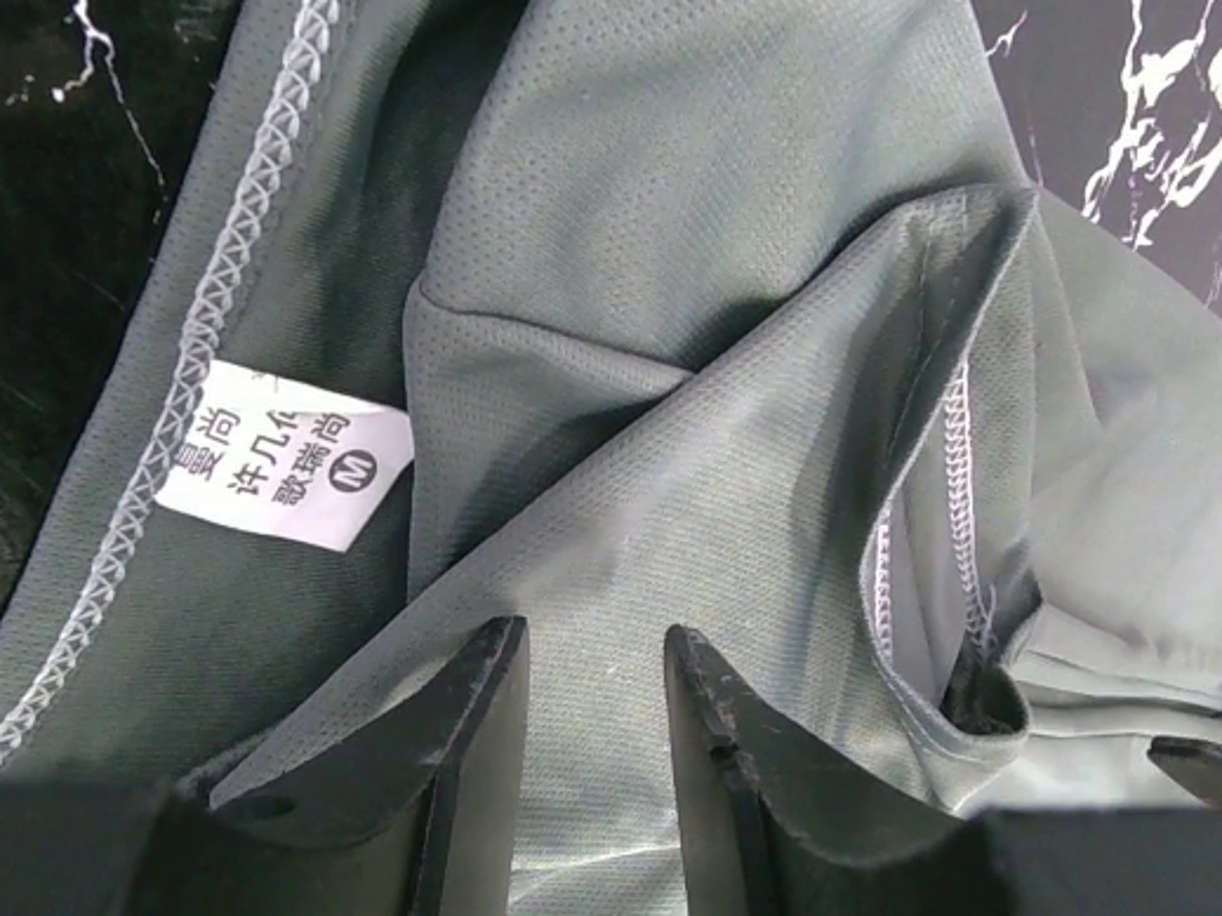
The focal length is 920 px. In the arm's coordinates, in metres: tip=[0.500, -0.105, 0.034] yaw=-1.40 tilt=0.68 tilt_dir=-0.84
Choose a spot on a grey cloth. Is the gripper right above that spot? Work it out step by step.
Grey cloth: pixel (771, 373)
Where the gripper would land: (566, 615)
Gap right in the picture ≈ 0.036 m
Gap up in the picture ≈ 0.038 m
Picture right, in the arm's axes = (cos(yaw), sin(yaw)) = (cos(-1.40), sin(-1.40)) = (0.170, -0.985)
Picture up, in the arm's axes = (-sin(yaw), cos(yaw)) = (0.985, 0.170)
Move = gap right × picture right + gap up × picture up = 0.036 × (0.170, -0.985) + 0.038 × (0.985, 0.170) = (0.044, -0.029) m
New position = tip + move = (0.500, -0.105) + (0.044, -0.029) = (0.544, -0.134) m
Length of the move = √(0.044² + (-0.029)²) = 0.053 m
Lined up (within 0.02 m)? 0.053 ≥ 0.02, so no
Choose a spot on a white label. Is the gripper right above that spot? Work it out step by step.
White label: pixel (283, 458)
Where the gripper would land: (566, 615)
Gap right in the picture ≈ -0.039 m
Gap up in the picture ≈ 0.036 m
Picture right, in the arm's axes = (cos(yaw), sin(yaw)) = (cos(-1.40), sin(-1.40)) = (0.170, -0.985)
Picture up, in the arm's axes = (-sin(yaw), cos(yaw)) = (0.985, 0.170)
Move = gap right × picture right + gap up × picture up = -0.039 × (0.170, -0.985) + 0.036 × (0.985, 0.170) = (0.029, 0.045) m
New position = tip + move = (0.500, -0.105) + (0.029, 0.045) = (0.529, -0.060) m
Length of the move = √(0.029² + 0.045²) = 0.054 m
Lined up (within 0.02 m)? 0.054 ≥ 0.02, so no
